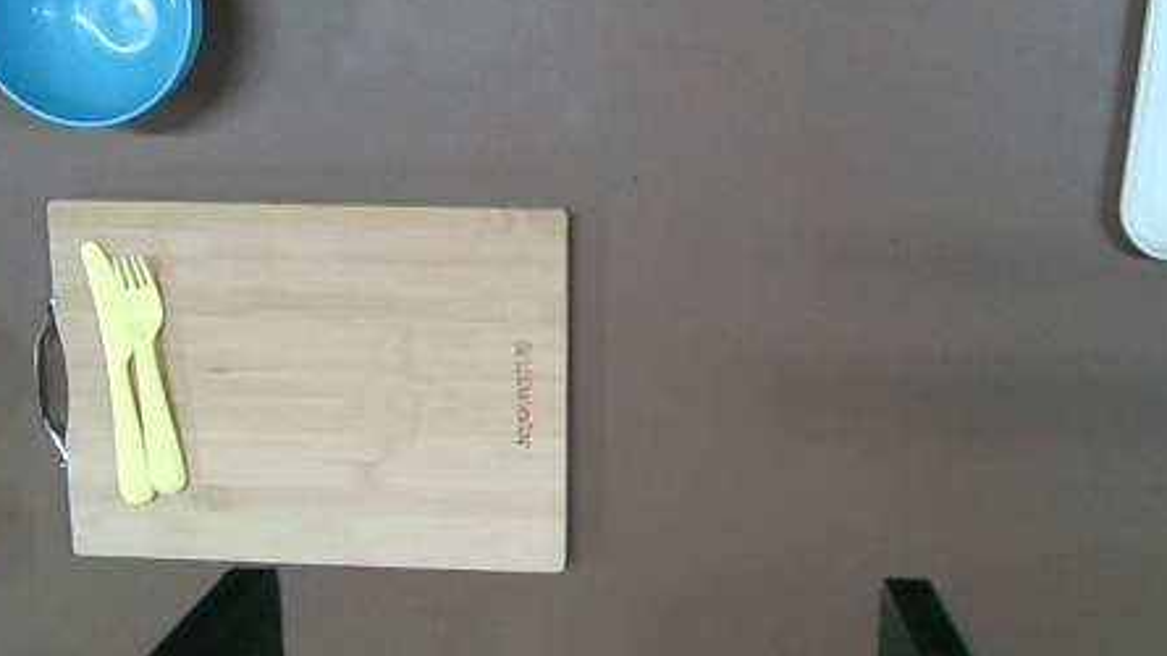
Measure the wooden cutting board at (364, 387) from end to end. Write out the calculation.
Physical size ≈ 32.6 cm
Edge pixels: (66, 382), (567, 391)
Apparent size = √((567 - 66)² + (391 - 382)²) = 501 px
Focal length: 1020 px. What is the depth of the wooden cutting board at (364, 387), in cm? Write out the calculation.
Depth = focal length · physical size / apparent size = 1020 · 32.6 / 501 = 66.4 cm
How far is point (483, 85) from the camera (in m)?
0.63
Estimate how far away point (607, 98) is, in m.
0.63
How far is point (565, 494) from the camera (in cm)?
65.9
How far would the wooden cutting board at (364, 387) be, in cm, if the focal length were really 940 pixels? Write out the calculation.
Depth = focal length · physical size / apparent size = 940 · 32.6 / 501 = 61.2 cm
